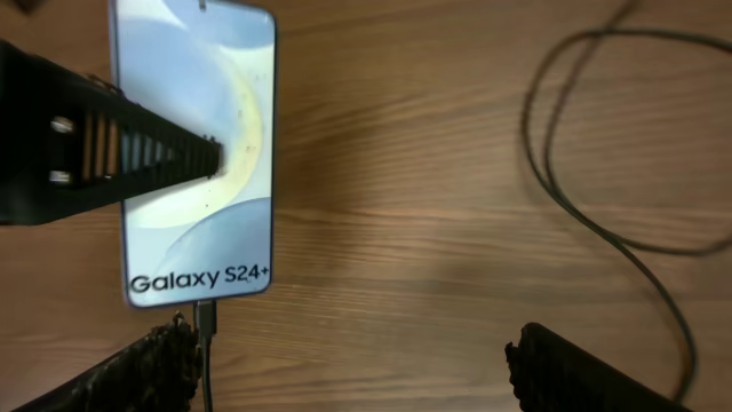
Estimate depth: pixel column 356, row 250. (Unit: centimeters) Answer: 39.0
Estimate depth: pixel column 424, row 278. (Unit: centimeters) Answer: 36.9
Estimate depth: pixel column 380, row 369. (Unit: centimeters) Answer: 37.4
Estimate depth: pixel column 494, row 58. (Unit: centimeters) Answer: 36.7
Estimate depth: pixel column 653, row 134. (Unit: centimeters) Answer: 32.5
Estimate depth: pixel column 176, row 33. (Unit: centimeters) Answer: 17.0
